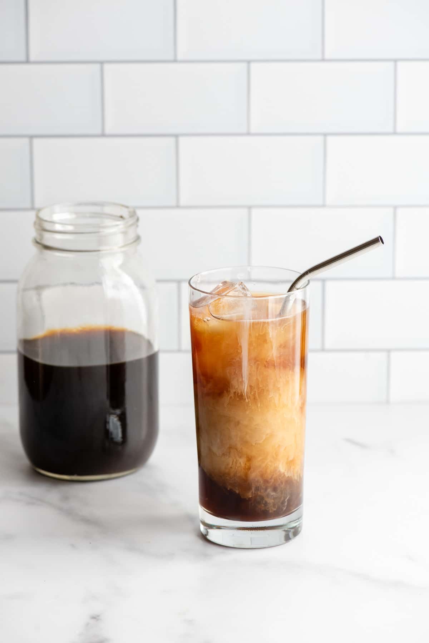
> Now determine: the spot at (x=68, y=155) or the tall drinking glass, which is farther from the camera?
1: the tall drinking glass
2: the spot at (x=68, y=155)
2
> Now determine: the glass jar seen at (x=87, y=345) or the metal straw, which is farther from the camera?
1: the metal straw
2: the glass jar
2
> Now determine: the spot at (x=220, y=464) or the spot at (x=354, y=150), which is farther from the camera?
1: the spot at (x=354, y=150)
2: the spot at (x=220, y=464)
1
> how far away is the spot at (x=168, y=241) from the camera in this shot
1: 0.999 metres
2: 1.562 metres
1
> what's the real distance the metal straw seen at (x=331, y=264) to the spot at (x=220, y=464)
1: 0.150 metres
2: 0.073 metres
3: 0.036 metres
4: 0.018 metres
1
